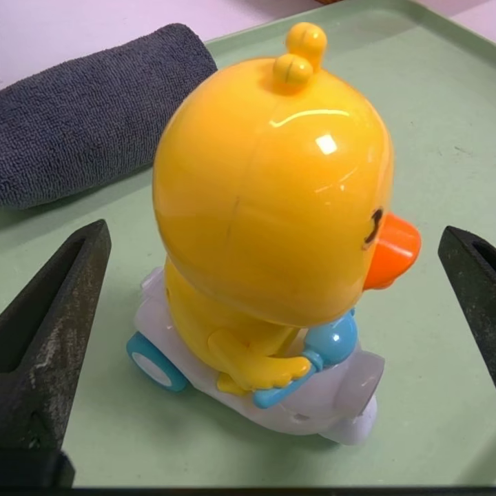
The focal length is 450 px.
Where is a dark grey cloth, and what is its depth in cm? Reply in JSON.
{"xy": [57, 135], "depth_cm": 18.0}
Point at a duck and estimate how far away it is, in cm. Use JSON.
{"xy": [284, 235], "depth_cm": 8.0}
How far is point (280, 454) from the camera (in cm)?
15.2
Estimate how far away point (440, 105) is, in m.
0.287
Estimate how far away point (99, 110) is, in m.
0.189
